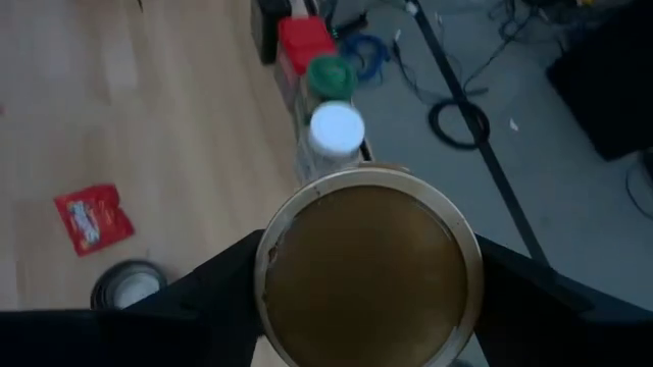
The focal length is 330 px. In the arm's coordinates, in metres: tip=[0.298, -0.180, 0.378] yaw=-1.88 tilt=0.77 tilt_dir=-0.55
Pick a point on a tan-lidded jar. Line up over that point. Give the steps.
Tan-lidded jar: at (368, 267)
Going straight down, the gripper lands at: (362, 241)
Offset right in the image ≈ -0.006 m
Offset up in the image ≈ -0.012 m
Image right, in the arm's axes = (cos(yaw), sin(yaw)) = (cos(-1.88), sin(-1.88)) = (-0.304, -0.953)
Image up, in the arm's axes = (-sin(yaw), cos(yaw)) = (0.953, -0.304)
Move = offset right × image right + offset up × image up = -0.006 × (-0.304, -0.953) + (-0.012) × (0.953, -0.304) = (-0.010, 0.009) m
Target = tip + move = (0.298, -0.180) + (-0.010, 0.009) = (0.288, -0.171) m
Length of the move = √((-0.010)² + 0.009²) = 0.013 m
Lined up to begin with (within 0.02 m)? 0.013 < 0.02, so yes
